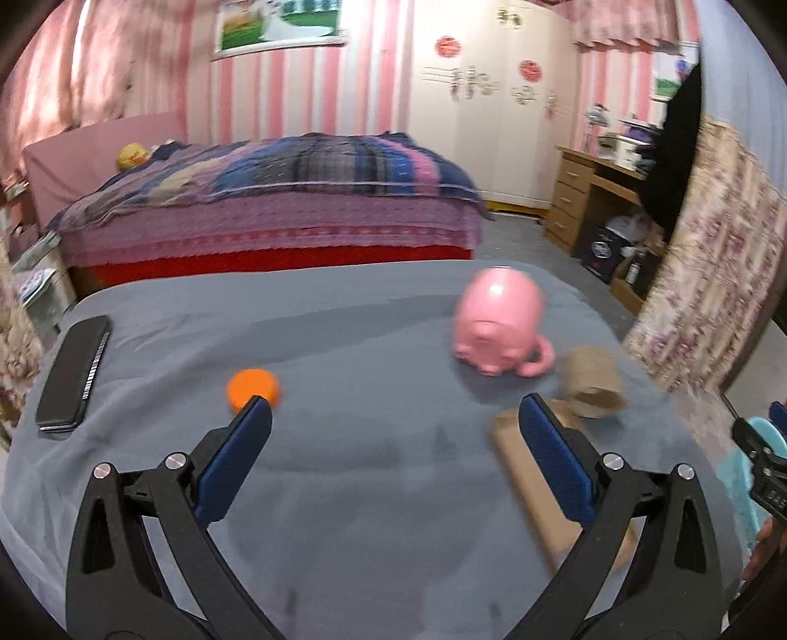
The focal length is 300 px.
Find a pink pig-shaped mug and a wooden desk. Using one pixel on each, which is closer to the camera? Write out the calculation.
Pink pig-shaped mug: pixel (499, 323), depth ≈ 22.7 cm
Wooden desk: pixel (586, 197), depth ≈ 162.1 cm
Compare the depths: 22.7 < 162.1
Answer: pink pig-shaped mug
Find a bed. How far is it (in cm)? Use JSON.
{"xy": [275, 207], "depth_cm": 98.6}
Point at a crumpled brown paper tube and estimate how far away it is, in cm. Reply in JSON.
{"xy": [593, 382], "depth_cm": 19.9}
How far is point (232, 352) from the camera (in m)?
0.242
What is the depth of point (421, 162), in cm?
105.7
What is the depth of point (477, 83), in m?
1.869
